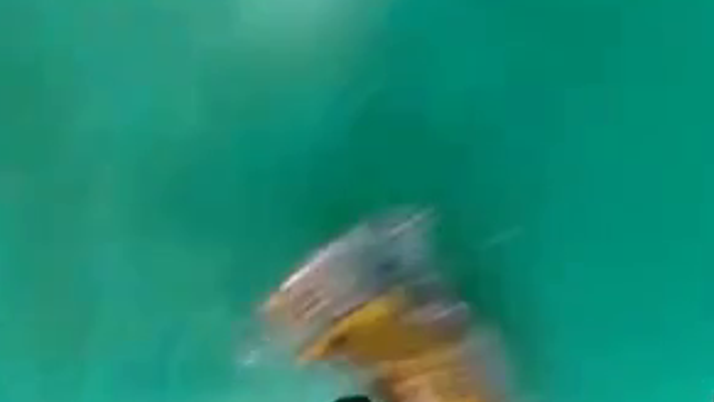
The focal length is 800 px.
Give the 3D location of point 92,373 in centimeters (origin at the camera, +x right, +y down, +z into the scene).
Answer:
(-4.1, 2.8, 13.2)

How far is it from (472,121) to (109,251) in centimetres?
5.7

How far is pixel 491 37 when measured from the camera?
0.113m

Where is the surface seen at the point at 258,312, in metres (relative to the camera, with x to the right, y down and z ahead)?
(-0.015, 0.018, 0.127)

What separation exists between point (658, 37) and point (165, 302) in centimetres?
8.3

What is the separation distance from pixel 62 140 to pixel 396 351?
5.7cm

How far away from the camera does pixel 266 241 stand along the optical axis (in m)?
0.124

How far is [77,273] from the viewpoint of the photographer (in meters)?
0.127

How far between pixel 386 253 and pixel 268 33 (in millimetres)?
35

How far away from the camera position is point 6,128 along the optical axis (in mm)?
122

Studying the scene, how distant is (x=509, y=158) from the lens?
117 mm

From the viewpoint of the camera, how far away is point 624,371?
4.90 inches

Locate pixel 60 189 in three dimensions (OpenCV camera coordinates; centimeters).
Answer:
(-4.2, -0.1, 12.4)

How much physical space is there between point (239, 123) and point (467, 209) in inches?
1.38

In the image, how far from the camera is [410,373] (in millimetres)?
127

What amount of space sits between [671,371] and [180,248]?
0.263 feet

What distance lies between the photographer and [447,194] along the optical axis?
119mm

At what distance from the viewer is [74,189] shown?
0.124m
